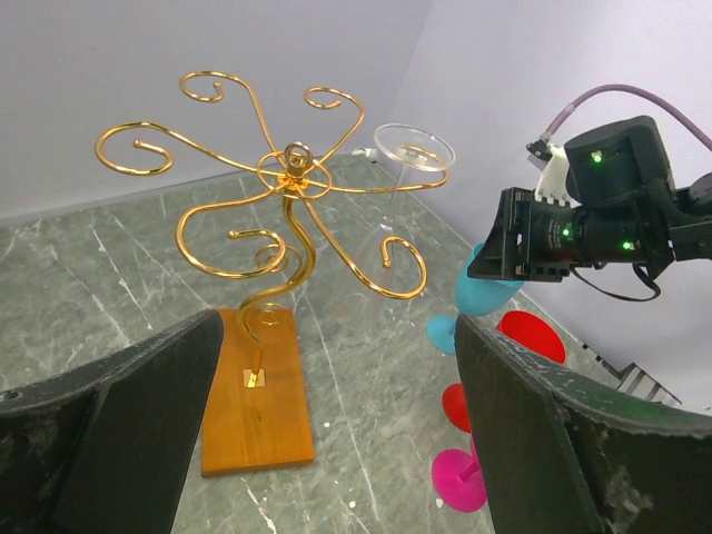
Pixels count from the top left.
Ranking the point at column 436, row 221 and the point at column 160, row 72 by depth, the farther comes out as the point at column 436, row 221.
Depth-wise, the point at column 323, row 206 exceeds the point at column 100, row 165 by 17 cm.
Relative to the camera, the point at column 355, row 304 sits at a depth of 68 cm.
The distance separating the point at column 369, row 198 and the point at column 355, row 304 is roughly 31 cm.
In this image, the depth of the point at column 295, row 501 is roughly 46 cm.
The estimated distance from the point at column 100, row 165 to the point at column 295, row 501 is 56 cm.
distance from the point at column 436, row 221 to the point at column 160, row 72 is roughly 57 cm
